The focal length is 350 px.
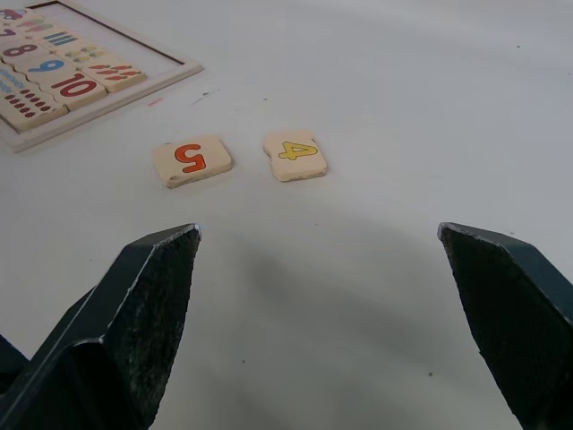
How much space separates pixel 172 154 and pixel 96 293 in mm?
124

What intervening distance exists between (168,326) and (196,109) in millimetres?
161

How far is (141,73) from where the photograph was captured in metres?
0.230

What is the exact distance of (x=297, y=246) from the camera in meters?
0.144

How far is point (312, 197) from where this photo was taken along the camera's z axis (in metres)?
0.164

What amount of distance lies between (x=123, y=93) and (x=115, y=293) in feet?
0.636

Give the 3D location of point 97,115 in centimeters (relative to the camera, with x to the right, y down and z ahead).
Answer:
(-11.0, -5.7, 20.2)

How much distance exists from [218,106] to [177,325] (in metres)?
0.160

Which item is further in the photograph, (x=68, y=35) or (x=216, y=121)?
(x=68, y=35)

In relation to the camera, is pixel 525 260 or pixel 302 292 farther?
pixel 302 292

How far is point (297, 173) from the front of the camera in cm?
17.0

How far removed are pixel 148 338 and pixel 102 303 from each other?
1.2 centimetres

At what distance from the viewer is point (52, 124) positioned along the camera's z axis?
0.193 metres

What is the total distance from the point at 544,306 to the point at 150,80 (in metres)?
0.240

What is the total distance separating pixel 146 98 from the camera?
0.216m

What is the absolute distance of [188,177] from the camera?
16.6 centimetres

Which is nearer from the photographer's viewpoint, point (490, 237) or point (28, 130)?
point (490, 237)

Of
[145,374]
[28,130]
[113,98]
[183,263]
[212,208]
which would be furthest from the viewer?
[113,98]

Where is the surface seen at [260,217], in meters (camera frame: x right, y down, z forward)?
(-0.011, 0.002, 0.155)

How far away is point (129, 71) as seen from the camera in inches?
9.13

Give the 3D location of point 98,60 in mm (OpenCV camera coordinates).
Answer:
(-130, -106, 240)

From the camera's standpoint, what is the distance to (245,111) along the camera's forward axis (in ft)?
0.689

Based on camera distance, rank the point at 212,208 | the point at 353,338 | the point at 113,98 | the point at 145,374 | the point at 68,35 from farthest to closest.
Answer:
the point at 68,35
the point at 113,98
the point at 212,208
the point at 353,338
the point at 145,374
